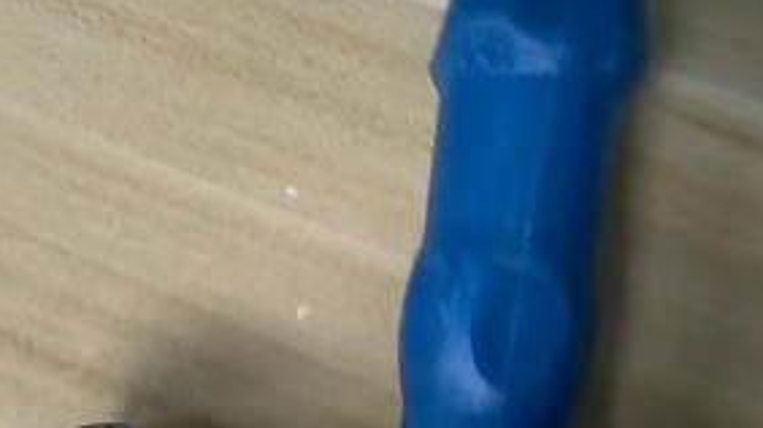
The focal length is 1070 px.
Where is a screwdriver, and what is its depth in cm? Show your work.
Pixel: (542, 44)
Opposite edges: (401, 317), (586, 347)
Size in pixels = √((586 - 401)² + (347 - 317)²) = 187 px
Real size ≈ 1.7 cm
Distance from the camera = focal length × real size / size in pixels = 1070 × 1.7 / 187 = 9.7 cm
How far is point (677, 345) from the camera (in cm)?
10.8
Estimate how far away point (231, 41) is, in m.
0.12
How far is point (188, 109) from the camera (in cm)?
11.5
